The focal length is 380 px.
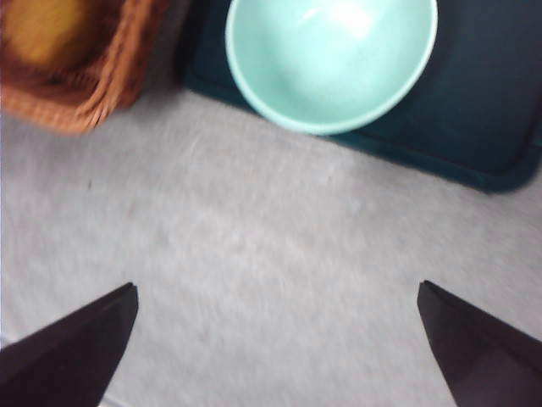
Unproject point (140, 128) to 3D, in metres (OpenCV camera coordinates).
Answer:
(-0.111, -0.059, 0.308)

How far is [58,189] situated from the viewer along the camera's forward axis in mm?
323

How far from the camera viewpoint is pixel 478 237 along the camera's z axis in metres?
0.250

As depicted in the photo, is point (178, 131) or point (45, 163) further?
point (45, 163)

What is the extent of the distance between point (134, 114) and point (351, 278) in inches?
8.36

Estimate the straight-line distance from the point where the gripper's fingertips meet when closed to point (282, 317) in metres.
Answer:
0.163

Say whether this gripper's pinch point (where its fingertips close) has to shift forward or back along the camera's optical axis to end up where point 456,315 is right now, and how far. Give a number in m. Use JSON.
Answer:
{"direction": "back", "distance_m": 0.024}

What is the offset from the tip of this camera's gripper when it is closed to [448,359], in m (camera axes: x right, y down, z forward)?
(0.045, 0.013, -0.019)

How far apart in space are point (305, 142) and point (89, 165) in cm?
18.0

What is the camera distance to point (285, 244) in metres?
0.279

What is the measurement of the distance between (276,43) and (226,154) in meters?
0.087

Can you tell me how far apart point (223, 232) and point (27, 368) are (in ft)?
0.699

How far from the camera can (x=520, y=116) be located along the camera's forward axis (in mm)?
244

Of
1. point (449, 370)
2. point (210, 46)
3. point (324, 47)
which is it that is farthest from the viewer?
point (210, 46)

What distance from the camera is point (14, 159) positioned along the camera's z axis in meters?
0.334

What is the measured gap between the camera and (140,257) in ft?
0.998

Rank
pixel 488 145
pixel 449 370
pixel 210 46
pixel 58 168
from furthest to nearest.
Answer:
pixel 58 168 → pixel 210 46 → pixel 488 145 → pixel 449 370

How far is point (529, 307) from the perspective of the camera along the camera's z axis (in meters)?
0.242

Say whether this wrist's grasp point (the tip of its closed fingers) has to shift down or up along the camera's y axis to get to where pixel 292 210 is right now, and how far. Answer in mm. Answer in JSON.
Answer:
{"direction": "up", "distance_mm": 24}

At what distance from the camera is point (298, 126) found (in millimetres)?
220

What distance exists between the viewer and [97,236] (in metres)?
0.313

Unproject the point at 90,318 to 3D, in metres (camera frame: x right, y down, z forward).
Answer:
(-0.048, 0.029, 0.098)

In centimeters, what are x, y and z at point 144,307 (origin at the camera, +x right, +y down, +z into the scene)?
(-10.5, 8.3, 30.2)

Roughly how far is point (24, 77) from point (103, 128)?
6.6cm

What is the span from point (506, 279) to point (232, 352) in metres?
0.194

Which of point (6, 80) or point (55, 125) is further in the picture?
point (6, 80)

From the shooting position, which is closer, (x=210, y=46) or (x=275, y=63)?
(x=275, y=63)
